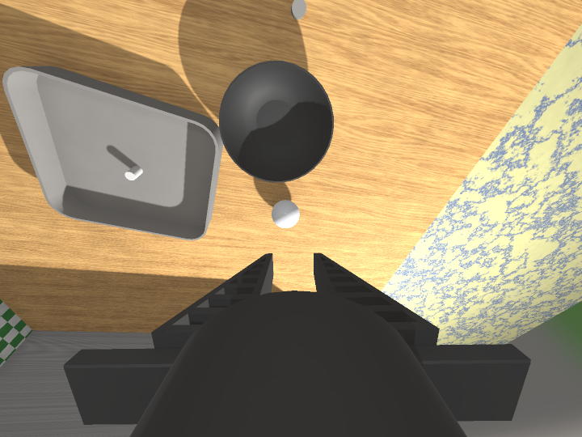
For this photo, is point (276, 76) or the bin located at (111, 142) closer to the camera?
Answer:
point (276, 76)
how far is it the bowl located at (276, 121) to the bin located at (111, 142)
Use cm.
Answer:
31.9 cm
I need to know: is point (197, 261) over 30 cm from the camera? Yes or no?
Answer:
yes
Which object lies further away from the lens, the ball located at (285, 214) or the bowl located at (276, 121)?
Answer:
the ball
